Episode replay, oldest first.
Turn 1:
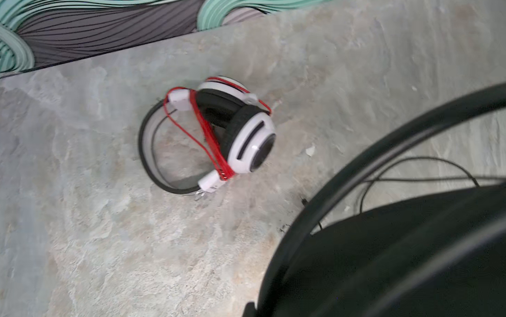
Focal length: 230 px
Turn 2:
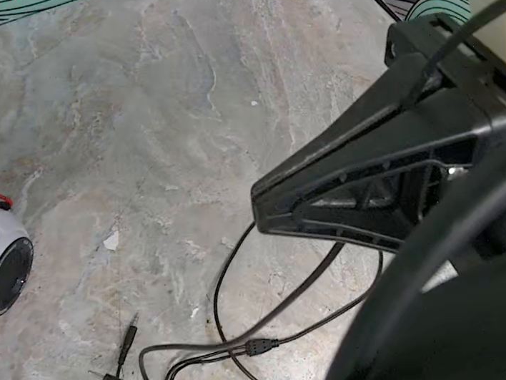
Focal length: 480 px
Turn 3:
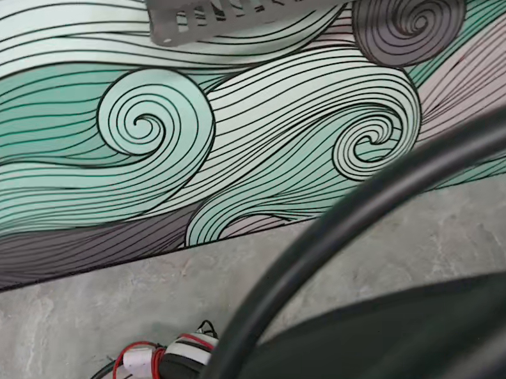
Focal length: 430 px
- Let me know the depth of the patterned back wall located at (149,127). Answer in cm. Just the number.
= 52.2
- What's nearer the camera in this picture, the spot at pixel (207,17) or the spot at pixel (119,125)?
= spot at pixel (207,17)
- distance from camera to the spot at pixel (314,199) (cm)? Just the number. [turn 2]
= 16.6
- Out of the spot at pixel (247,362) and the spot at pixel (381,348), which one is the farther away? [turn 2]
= spot at pixel (247,362)
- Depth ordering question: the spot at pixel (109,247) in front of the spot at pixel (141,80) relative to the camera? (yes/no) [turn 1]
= yes
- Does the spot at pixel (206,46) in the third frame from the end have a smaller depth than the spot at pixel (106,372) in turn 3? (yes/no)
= no
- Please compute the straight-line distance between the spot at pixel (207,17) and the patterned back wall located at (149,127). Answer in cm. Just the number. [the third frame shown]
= 24.5
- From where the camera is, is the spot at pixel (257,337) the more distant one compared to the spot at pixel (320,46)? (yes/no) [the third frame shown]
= no
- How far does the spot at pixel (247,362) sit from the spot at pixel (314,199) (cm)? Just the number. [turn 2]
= 37.1
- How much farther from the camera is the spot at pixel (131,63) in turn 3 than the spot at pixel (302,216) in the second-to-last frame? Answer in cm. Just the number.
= 30.6
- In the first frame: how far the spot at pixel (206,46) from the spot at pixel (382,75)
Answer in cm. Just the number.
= 36.6
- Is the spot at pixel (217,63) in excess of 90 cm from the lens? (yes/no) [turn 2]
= no
